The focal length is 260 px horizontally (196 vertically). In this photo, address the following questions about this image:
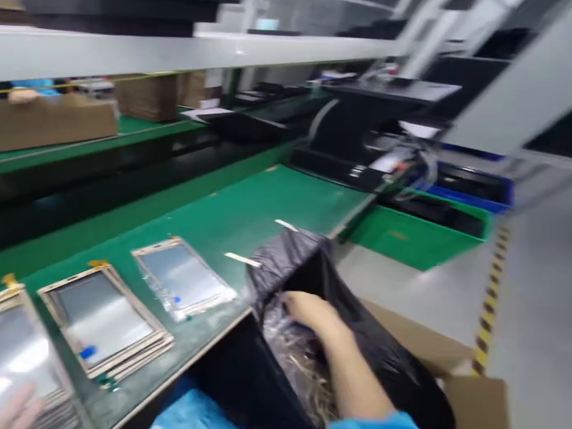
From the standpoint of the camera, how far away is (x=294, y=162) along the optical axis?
111.0 centimetres

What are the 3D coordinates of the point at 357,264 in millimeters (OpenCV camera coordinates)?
(374, 390, 1854)

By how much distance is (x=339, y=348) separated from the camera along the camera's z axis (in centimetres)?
42.9

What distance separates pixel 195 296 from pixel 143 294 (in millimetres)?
97

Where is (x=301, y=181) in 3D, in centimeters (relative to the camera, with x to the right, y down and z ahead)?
(4.5, -15.4, 104.0)

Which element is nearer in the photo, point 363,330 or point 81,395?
point 81,395

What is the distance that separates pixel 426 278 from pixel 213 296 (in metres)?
1.833

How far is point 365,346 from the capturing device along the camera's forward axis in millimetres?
835

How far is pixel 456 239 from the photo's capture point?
209.7cm

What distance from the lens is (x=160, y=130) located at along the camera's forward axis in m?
1.245

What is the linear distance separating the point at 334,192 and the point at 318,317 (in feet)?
2.184

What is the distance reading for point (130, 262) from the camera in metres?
0.471

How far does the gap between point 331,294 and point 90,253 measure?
2.026 ft

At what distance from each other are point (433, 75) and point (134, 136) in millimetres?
1509

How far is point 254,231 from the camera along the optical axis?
74.4 cm

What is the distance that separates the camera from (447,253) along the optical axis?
211.3 cm

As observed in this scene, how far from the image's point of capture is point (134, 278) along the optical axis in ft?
1.454

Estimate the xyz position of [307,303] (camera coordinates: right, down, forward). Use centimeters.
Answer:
(3.2, 19.6, 49.1)

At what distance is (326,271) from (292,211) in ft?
0.858
